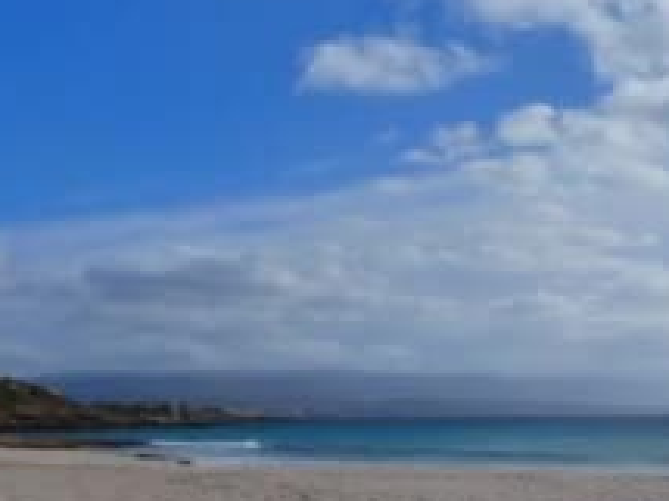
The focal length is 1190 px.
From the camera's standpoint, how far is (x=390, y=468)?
1272 inches

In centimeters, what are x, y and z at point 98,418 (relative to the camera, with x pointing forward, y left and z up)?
(7083, 1435, -1022)

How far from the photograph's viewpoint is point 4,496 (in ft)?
58.9

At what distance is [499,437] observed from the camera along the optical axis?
65804 mm

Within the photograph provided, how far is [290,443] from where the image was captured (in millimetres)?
53592

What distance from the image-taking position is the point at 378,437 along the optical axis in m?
64.2

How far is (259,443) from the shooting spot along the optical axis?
173 ft

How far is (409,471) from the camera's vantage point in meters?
30.4

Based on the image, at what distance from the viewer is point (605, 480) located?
1096 inches

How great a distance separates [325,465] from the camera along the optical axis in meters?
33.7

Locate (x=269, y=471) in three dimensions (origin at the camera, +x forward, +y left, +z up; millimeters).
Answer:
(28851, 1615, -5451)

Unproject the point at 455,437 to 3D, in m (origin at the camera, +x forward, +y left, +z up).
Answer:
(65.66, -6.67, -10.40)
